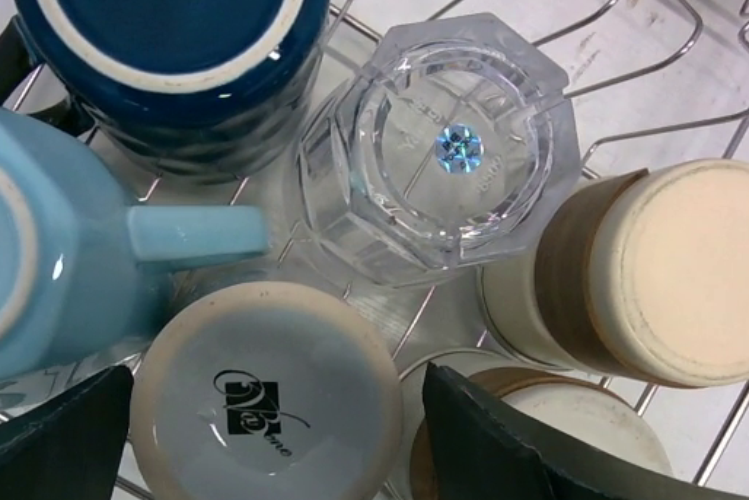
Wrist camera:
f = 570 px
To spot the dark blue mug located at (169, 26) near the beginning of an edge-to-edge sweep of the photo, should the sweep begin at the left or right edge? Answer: left
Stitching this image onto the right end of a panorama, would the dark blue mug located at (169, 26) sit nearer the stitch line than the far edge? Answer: yes
